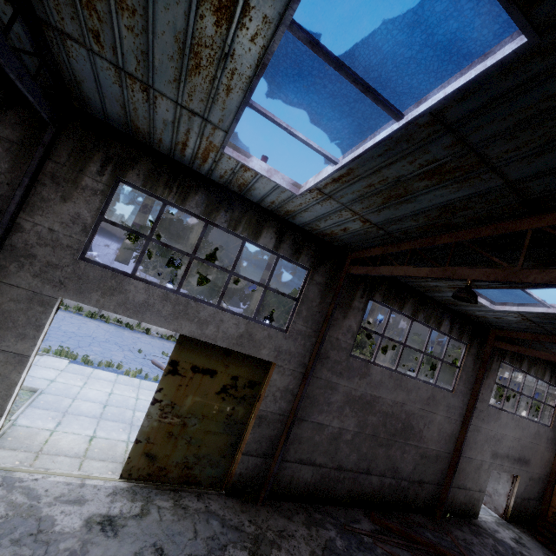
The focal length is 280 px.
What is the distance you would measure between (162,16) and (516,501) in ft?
70.1

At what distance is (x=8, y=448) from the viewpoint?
6727 mm

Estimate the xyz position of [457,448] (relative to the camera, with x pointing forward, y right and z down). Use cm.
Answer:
(1130, 730, 694)

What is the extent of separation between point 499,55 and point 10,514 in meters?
10.1

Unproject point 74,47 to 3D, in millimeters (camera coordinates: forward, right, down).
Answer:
(4457, -3266, -3698)

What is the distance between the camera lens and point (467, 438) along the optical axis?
38.3 ft

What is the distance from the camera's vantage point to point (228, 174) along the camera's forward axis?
6707 mm

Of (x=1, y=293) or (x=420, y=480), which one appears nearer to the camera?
(x=1, y=293)

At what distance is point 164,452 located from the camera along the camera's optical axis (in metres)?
7.33

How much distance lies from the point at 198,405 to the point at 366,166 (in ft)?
23.4

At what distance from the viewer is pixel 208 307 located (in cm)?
736

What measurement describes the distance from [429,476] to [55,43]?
16333 mm

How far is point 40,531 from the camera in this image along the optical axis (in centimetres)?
515

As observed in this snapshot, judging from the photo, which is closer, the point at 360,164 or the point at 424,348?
the point at 360,164

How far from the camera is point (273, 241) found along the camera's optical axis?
313 inches

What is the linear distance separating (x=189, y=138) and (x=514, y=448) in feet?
60.3

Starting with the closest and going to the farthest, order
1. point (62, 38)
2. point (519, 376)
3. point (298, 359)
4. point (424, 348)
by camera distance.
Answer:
1. point (62, 38)
2. point (298, 359)
3. point (424, 348)
4. point (519, 376)

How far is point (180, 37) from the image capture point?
367cm

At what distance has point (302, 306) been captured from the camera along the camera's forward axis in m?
8.42

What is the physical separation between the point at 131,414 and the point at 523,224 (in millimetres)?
12385

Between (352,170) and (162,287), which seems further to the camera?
(162,287)

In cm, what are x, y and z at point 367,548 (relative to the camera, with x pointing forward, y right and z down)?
(794, 257, 773)

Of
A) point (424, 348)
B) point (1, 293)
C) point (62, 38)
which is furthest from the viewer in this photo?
point (424, 348)
